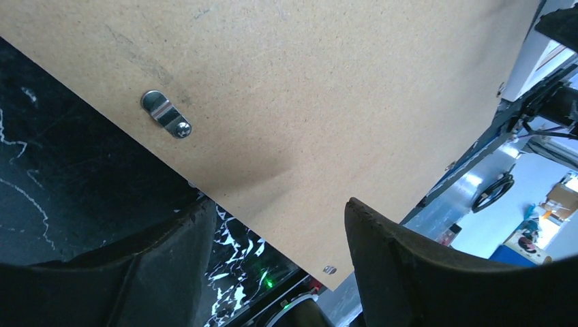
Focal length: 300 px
Prompt: What's the spacing between the jaw tips and the brown board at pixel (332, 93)? Tell me briefly.
Response: 6.2 cm, roughly.

